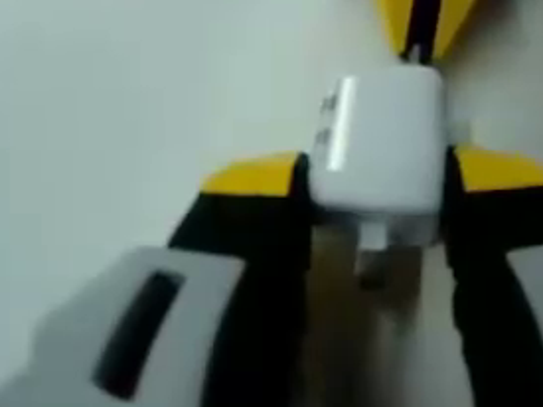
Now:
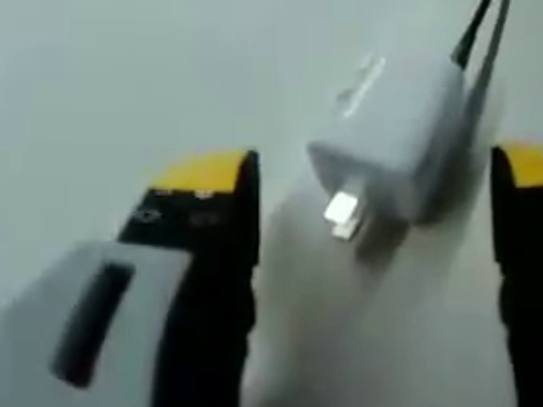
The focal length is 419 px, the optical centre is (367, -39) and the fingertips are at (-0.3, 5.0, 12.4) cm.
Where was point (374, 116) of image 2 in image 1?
[366, 158]
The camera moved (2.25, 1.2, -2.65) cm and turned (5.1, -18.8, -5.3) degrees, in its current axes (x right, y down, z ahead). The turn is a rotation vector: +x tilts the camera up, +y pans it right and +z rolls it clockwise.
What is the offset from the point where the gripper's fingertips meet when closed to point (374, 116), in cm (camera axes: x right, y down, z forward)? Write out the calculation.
Match in image 1: (366, 158)
Lens distortion: significant, but it mostly cancels in the depth
With the camera's turn undone = (366, 158) rotated by (-5.1, 18.8, 5.3) degrees = (489, 223)
Disparity in x = 489 − 374 = 115 px
Pixels from centre = 489 − 367 = 122 px
Depth = (focal length × move right − pixels from centre × move ahead) / disparity = (419 × 2.25 − 122 × (-2.65)) / 115 = (942.75 − (-323.3)) / 115 = 1266.05 / 115 = 11.0 cm
Right of the camera ≈ 0.2 cm
Down from the camera ≈ 4.3 cm
Offset = (right, down, depth) − fingertips = (0.2, 4.3, 11.0) − (-0.3, 5.0, 12.4) = (0.5, -0.7, -1.4) cm
Between the fingers? yes
